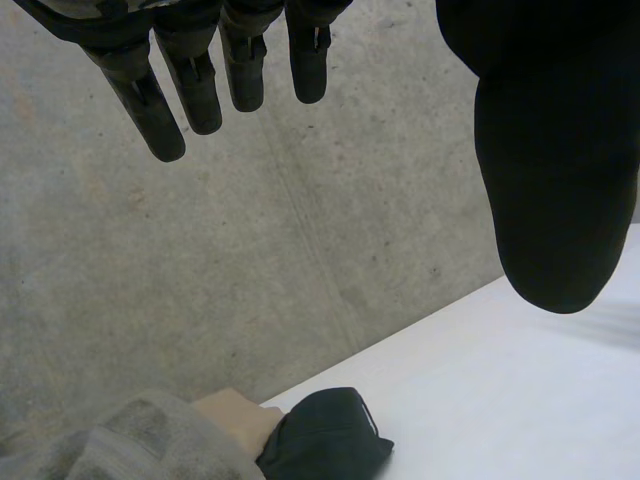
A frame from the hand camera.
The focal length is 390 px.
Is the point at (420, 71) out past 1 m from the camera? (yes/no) No
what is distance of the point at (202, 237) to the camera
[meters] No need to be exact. 0.67
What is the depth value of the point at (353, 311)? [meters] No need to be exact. 0.75
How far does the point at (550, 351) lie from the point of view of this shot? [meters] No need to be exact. 0.49
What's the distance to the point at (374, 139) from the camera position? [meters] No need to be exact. 0.76
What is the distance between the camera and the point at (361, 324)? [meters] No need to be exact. 0.75
